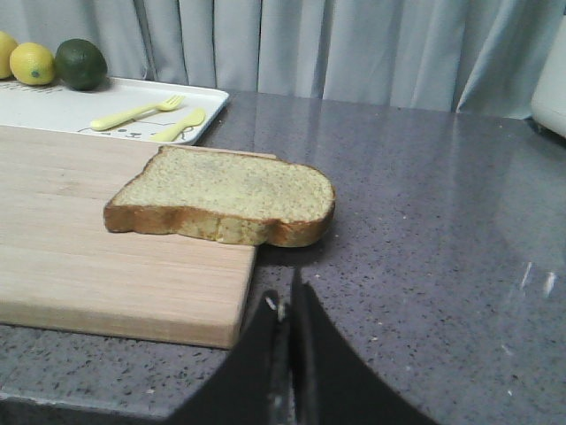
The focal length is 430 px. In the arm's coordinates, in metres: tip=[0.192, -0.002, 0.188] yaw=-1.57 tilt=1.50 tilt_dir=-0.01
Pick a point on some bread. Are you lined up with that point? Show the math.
Bread: at (225, 197)
Where the gripper would land if it went straight down: below the image
Offset right in the image ≈ -0.038 m
Offset up in the image ≈ 0.172 m
Image right, in the arm's axes = (cos(yaw), sin(yaw)) = (cos(-1.57), sin(-1.57)) = (0.001, -1.000)
Image up, in the arm's axes = (-sin(yaw), cos(yaw)) = (1.000, 0.001)
Move = offset right * image right + offset up * image up = -0.038 * (0.001, -1.000) + 0.172 * (1.000, 0.001) = (0.172, 0.038) m
New position = tip + move = (0.192, -0.002) + (0.172, 0.038) = (0.364, 0.036) m
Distance to move = sqrt(0.172^2 + 0.038^2) = 0.176 m
Lined up (within 0.02 m)? 0.176 >= 0.02, so no
